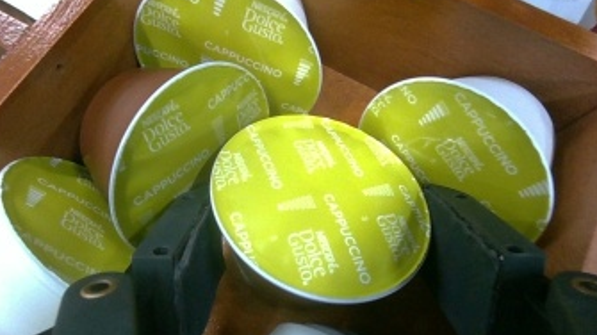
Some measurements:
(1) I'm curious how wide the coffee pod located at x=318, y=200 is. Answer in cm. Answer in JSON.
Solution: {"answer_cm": 4.6}
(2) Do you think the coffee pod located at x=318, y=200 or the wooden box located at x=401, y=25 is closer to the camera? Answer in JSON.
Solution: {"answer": "coffee pod"}
